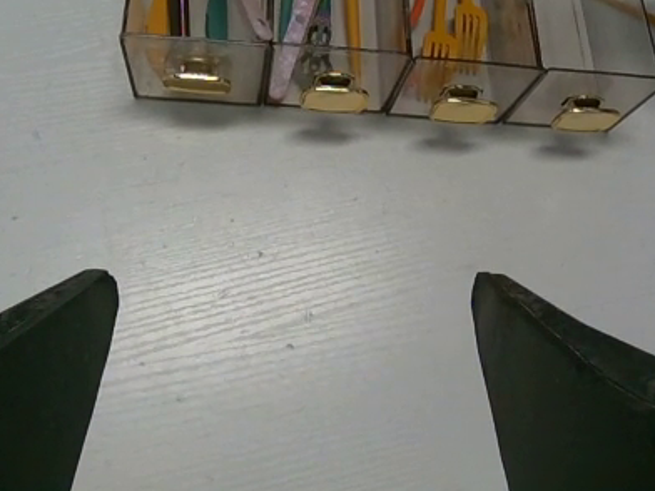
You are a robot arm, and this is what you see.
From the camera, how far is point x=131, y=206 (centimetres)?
Its depth is about 37.5 cm.
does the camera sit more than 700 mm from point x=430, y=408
No.
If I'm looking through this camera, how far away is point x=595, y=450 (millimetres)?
Roughly 86 mm.
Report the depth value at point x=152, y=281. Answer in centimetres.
36.4 cm, roughly.
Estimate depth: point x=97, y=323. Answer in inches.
Roughly 5.5 in from the viewpoint.
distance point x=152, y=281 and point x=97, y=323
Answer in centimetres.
Roughly 22.9 cm.
